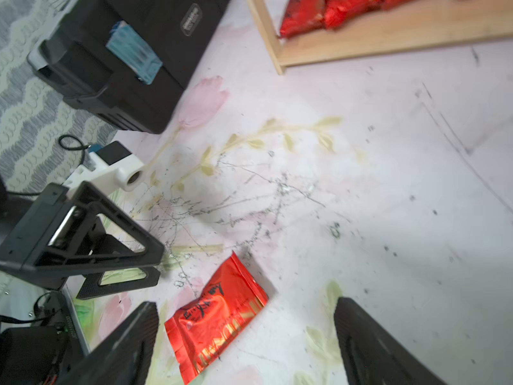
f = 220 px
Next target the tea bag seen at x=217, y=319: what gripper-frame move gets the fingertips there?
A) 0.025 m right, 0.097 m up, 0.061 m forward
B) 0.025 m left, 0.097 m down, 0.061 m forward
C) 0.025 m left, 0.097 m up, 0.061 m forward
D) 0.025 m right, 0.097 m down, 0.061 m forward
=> B
